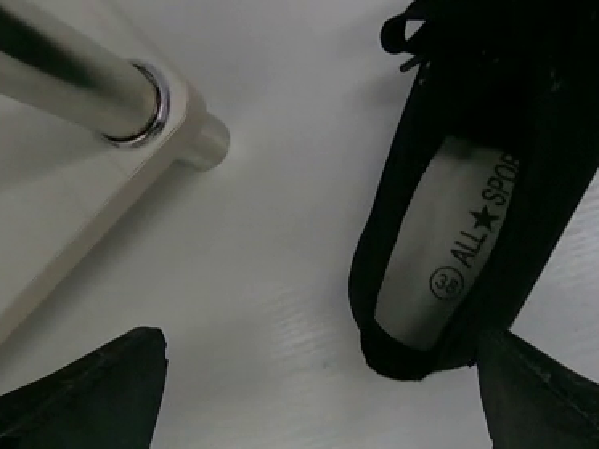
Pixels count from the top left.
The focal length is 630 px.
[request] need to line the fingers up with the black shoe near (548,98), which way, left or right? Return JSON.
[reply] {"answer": "right"}
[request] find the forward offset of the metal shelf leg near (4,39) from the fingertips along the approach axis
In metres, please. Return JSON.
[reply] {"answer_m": 0.047}
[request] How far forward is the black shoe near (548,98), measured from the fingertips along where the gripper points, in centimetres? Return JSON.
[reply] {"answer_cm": 7.3}
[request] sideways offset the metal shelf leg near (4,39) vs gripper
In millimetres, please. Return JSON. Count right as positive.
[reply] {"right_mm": -71}
